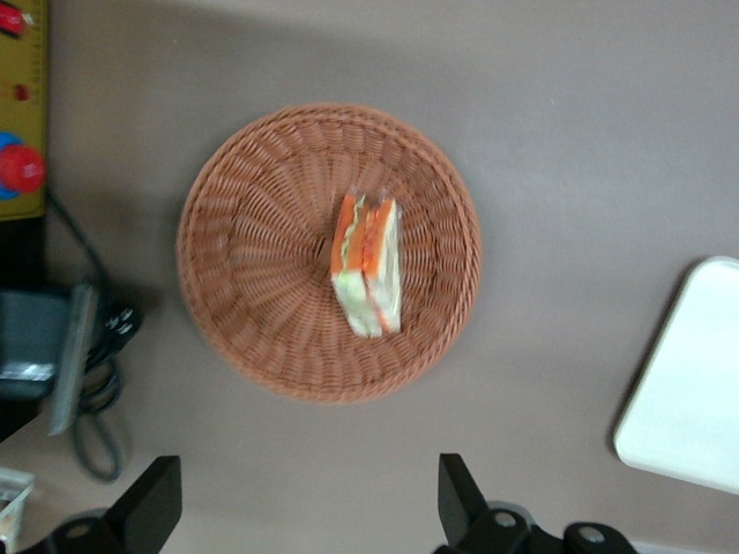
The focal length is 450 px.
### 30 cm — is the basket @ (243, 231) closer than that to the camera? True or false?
False

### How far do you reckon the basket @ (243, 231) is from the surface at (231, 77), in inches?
6 in

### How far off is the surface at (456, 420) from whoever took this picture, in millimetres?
536 mm

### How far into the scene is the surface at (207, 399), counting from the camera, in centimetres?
52 cm

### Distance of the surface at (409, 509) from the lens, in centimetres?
56 cm

